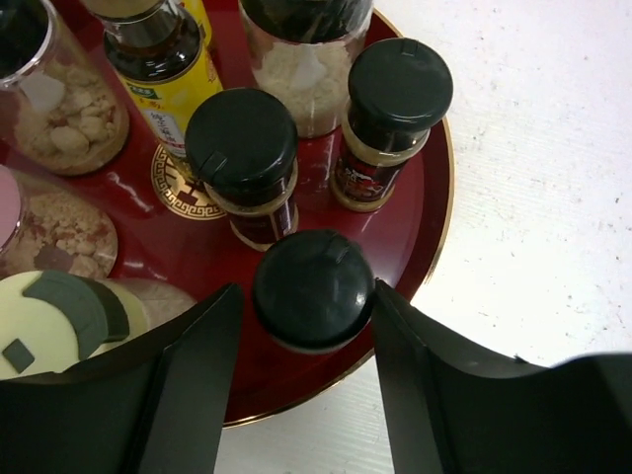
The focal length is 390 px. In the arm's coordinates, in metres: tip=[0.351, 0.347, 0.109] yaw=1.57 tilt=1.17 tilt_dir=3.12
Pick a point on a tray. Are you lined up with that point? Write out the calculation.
Tray: at (176, 239)
Going straight down, the gripper lands at: (304, 290)
Gap right in the picture ~ -0.079 m
Gap up in the picture ~ 0.045 m
Picture right, in the arm's axes = (cos(yaw), sin(yaw)) = (cos(1.57), sin(1.57)) = (0.001, 1.000)
Picture up, in the arm's axes = (-sin(yaw), cos(yaw)) = (-1.000, 0.001)
Move = gap right * picture right + gap up * picture up = -0.079 * (0.001, 1.000) + 0.045 * (-1.000, 0.001) = (-0.045, -0.079) m
Target = tip + move = (0.351, 0.347) + (-0.045, -0.079) = (0.306, 0.268) m
Length of the move = sqrt((-0.045)**2 + (-0.079)**2) = 0.091 m
Lined up (within 0.02 m)? 0.091 >= 0.02, so no
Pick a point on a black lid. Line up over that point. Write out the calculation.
Black lid: at (314, 283)
Going straight down, the gripper lands at: (304, 290)
Gap right in the picture ~ 0.003 m
Gap up in the picture ~ -0.001 m
Picture right, in the arm's axes = (cos(yaw), sin(yaw)) = (cos(1.57), sin(1.57)) = (0.001, 1.000)
Picture up, in the arm's axes = (-sin(yaw), cos(yaw)) = (-1.000, 0.001)
Move = gap right * picture right + gap up * picture up = 0.003 * (0.001, 1.000) + (-0.001) * (-1.000, 0.001) = (0.001, 0.003) m
Target = tip + move = (0.351, 0.347) + (0.001, 0.003) = (0.352, 0.350) m
Length of the move = sqrt(0.001**2 + 0.003**2) = 0.003 m
Lined up already (within 0.02 m)? 0.003 < 0.02, so yes
